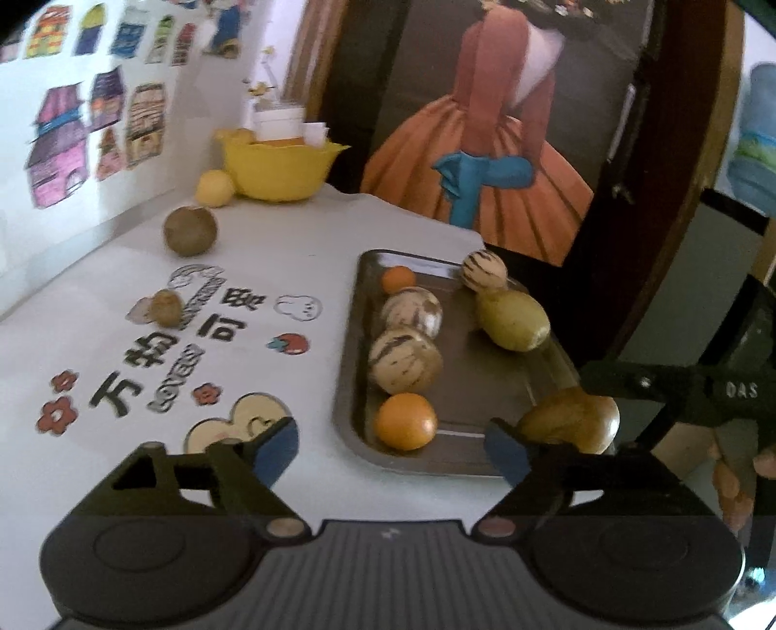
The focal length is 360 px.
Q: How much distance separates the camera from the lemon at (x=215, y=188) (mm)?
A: Maybe 432 millimeters.
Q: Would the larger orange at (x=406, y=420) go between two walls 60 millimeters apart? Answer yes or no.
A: yes
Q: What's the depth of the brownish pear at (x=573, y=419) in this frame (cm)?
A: It's 19.7 centimeters away.
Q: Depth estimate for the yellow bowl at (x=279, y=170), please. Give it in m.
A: The depth is 0.460 meters.
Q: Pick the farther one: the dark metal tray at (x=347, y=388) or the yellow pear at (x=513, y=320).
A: The yellow pear.
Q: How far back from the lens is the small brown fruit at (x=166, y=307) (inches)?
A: Estimated at 8.9 inches.
